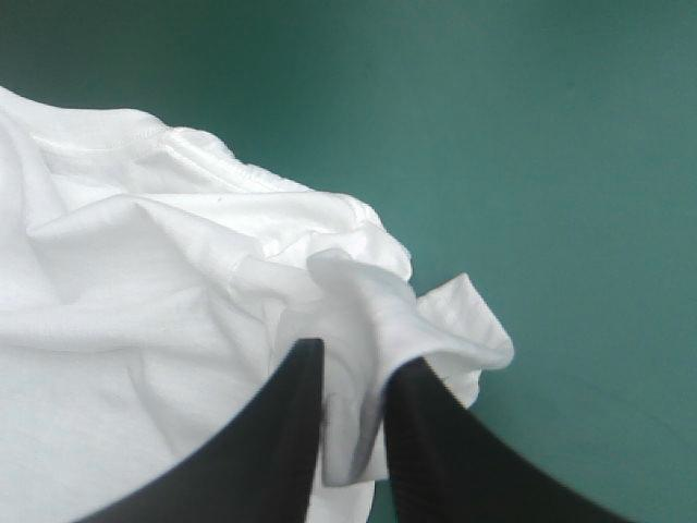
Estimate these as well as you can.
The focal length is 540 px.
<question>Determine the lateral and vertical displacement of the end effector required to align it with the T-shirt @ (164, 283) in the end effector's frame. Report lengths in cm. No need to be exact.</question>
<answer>Left by 8 centimetres, then down by 3 centimetres.</answer>
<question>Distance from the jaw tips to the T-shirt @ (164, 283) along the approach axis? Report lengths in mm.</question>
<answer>104 millimetres.</answer>
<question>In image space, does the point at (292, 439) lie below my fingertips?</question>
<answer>Yes.</answer>
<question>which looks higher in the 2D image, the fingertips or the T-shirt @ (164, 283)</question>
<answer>The T-shirt @ (164, 283).</answer>
